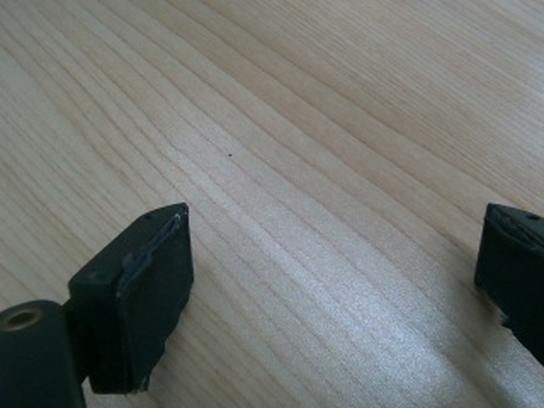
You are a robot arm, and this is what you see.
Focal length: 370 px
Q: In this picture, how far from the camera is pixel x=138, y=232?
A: Pixel x=138, y=232 sits 7.5 cm from the camera.
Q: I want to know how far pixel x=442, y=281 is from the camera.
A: In camera coordinates, pixel x=442, y=281 has a depth of 9.9 cm.
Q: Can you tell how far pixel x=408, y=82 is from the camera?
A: The distance from the camera to pixel x=408, y=82 is 13.5 cm.
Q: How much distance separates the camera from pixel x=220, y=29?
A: The distance from the camera to pixel x=220, y=29 comes out to 15.6 cm.
